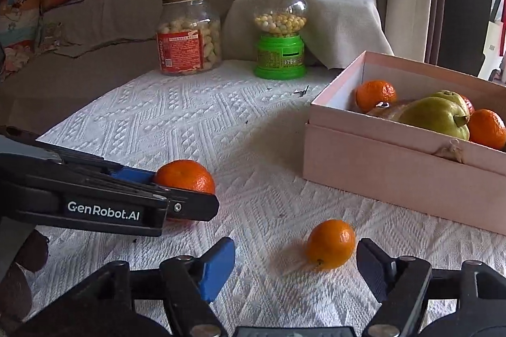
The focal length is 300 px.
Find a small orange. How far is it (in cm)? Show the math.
Location: (331, 244)
Edges: (304, 252), (356, 237)
Span in the image = sqrt((356 - 304)^2 + (252 - 237)^2) = 54 px
Actual span ≈ 3.2 cm
Distance = focal length * actual span / span in the image = 300 * 3.2 / 54 = 17.8 cm
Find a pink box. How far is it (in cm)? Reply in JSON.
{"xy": [421, 166], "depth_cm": 20.1}
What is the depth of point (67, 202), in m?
0.095
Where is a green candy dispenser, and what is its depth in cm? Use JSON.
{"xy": [280, 33], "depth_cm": 42.8}
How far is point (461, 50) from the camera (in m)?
0.875
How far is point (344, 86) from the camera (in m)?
0.300
